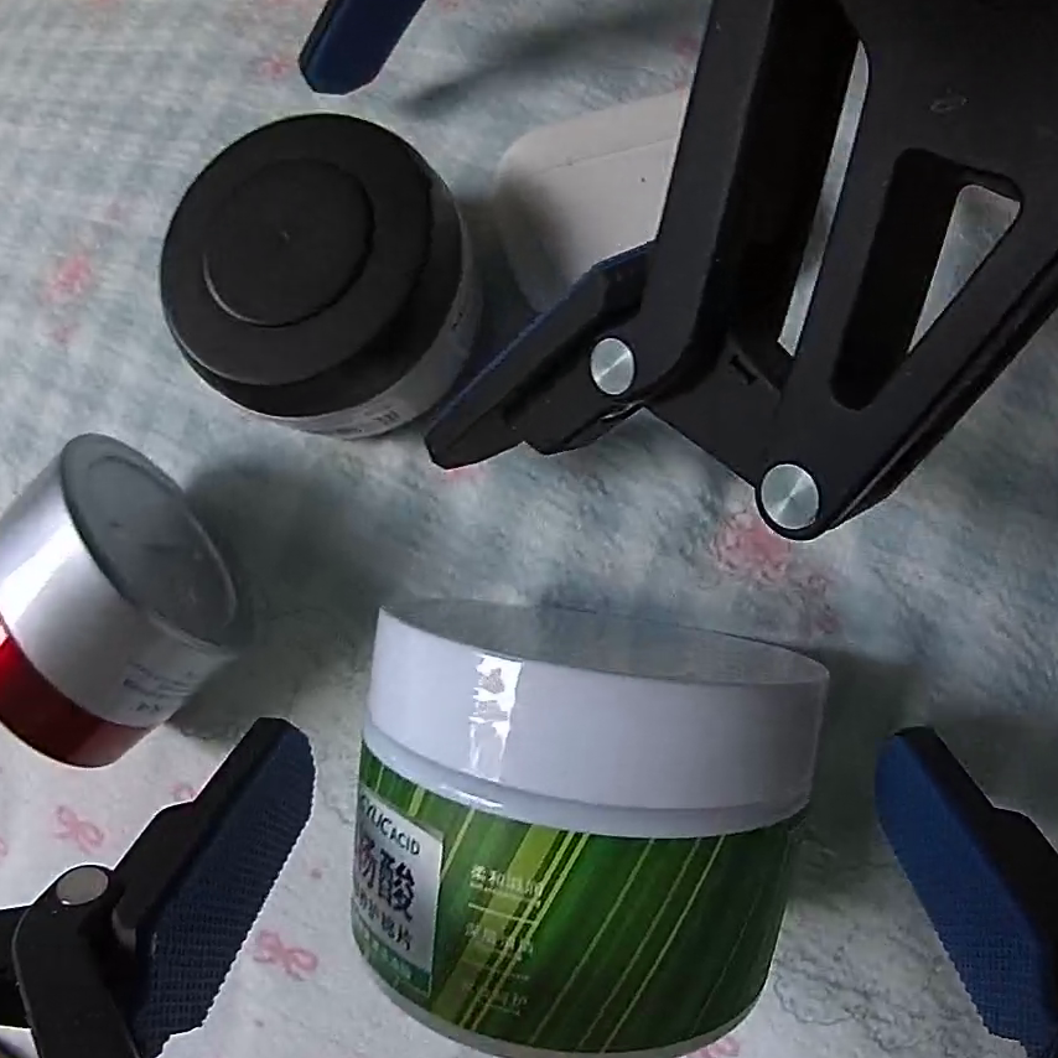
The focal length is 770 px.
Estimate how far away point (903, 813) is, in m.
0.102
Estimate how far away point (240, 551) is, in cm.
14.5
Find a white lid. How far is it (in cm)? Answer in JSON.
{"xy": [545, 703], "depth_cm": 8.0}
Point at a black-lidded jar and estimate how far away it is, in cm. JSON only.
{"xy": [319, 265], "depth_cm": 10.6}
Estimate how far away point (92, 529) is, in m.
0.103
